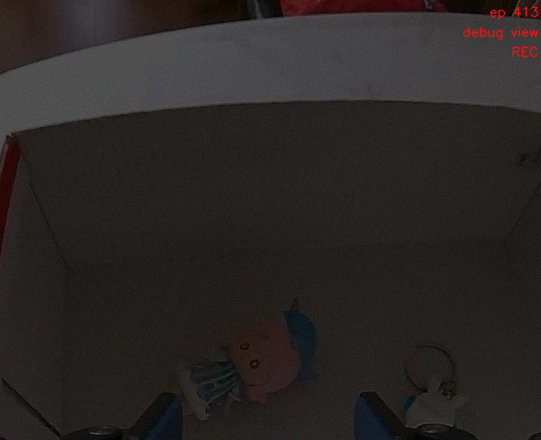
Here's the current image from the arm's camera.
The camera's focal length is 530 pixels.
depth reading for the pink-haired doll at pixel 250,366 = 0.23 meters
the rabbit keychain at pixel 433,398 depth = 0.24 meters
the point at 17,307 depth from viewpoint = 0.19 meters
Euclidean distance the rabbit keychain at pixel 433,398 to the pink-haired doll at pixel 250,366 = 0.09 meters
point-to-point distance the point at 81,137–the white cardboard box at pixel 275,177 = 0.09 meters
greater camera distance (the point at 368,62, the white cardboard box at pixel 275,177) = The point at 368,62
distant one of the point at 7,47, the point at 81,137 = The point at 7,47
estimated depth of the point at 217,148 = 0.24 meters
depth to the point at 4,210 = 0.19 meters
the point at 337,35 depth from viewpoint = 0.46 meters
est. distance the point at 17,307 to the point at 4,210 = 0.04 meters
